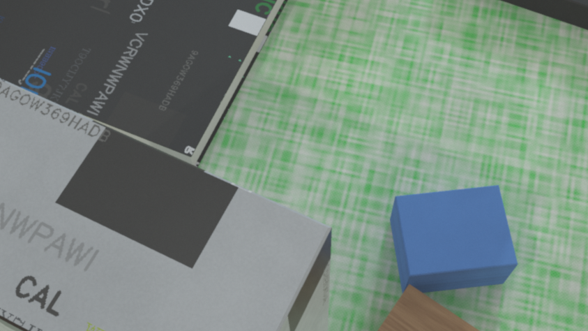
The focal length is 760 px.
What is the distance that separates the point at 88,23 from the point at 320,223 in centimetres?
30.0

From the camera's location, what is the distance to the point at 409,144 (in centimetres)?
44.2

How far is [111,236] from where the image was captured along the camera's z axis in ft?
0.702

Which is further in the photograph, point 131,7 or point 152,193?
point 131,7

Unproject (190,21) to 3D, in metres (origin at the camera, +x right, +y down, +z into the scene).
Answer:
(-0.063, -0.087, 0.461)

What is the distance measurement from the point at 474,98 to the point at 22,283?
31.4 centimetres

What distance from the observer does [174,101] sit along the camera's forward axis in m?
0.437

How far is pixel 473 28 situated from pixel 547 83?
5.7 centimetres

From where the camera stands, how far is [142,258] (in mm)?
211

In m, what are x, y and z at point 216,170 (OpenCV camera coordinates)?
(-0.045, 0.003, 0.439)

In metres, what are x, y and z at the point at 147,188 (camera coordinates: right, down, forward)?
(-0.042, 0.007, 0.220)

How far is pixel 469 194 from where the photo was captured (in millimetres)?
390

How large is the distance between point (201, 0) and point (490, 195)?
211mm

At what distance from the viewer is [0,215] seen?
218 millimetres

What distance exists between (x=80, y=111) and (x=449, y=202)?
214mm

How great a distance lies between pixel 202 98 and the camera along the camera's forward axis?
1.436 feet

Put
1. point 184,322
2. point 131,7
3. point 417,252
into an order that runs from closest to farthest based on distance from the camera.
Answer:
point 184,322 → point 417,252 → point 131,7

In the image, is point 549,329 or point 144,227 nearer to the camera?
point 144,227

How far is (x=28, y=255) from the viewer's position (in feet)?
0.697

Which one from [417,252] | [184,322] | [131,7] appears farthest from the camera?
[131,7]

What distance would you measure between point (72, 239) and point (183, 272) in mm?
33

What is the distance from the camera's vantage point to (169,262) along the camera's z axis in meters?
0.210
